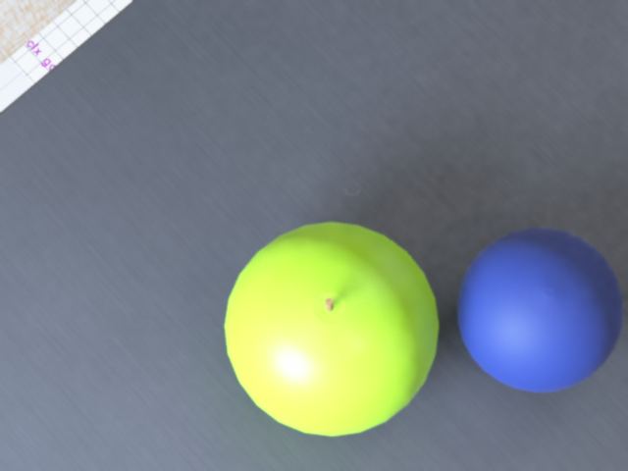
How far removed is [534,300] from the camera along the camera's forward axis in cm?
48.3

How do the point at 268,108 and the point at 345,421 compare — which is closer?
the point at 345,421

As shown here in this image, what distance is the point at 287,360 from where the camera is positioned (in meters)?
0.476

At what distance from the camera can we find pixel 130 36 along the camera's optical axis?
57.2cm

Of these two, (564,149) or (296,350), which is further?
(564,149)

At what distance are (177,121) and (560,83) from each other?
146 millimetres

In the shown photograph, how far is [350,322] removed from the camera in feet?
1.554

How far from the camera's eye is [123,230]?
0.553 meters

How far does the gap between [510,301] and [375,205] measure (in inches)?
3.32

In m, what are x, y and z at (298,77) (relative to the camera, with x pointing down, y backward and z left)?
(-0.060, -0.566, 0.006)

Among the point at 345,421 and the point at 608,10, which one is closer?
the point at 345,421

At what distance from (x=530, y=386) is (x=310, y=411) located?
0.076 m

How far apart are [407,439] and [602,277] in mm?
94

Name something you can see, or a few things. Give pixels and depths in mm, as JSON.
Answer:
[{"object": "ball", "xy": [540, 309], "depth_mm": 483}]

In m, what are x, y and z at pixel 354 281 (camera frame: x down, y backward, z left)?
(0.015, -0.478, -0.013)

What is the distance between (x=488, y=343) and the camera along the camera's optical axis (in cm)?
49.4

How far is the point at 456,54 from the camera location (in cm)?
56.6

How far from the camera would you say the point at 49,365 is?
54.1 cm
